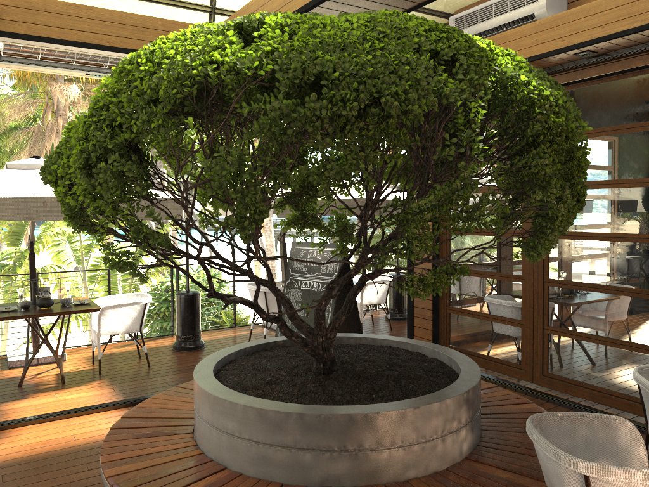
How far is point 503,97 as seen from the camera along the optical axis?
223cm

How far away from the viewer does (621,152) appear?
4684 millimetres

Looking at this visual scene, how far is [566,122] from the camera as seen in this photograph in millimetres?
2202

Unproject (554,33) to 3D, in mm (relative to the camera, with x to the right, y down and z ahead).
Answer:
(1846, -1593, 4503)

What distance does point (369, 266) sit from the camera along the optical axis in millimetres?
2000

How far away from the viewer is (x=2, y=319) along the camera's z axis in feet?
17.5

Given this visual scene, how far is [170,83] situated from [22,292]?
14.9 ft

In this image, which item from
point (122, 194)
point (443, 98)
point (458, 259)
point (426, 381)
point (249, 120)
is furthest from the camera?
point (458, 259)

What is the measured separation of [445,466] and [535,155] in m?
1.50

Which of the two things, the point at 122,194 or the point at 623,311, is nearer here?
the point at 122,194

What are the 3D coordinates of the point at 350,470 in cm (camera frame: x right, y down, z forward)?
(11, 104, 246)

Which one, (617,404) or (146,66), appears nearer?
(146,66)

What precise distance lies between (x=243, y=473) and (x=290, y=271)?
3.59 m

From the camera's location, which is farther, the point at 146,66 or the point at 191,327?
the point at 191,327

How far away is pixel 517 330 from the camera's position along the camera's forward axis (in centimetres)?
564

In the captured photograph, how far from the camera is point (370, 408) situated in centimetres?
251

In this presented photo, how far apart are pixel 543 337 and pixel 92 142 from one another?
4.60 meters

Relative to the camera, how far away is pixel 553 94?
2.20m

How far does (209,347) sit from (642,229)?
16.5ft

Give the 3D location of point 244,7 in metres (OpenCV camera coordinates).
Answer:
(-0.61, -1.70, 4.25)

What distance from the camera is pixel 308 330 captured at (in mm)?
3090

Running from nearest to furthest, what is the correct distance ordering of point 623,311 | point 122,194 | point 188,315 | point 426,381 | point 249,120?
point 122,194 < point 249,120 < point 426,381 < point 623,311 < point 188,315

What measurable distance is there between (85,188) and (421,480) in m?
1.90
